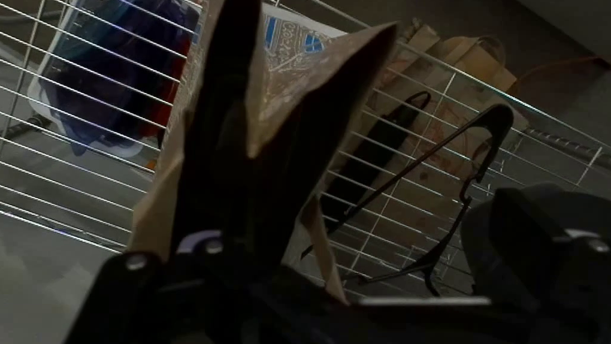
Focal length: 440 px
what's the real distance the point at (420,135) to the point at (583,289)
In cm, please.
Roughly 79.0 cm.
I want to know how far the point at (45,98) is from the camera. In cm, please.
69.3 cm.
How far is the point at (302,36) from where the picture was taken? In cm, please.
It's 49.1 cm away.
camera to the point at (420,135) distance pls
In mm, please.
Somewhere near 860 mm.
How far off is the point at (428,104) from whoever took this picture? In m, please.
0.860 m or so.
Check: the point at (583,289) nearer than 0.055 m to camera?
no
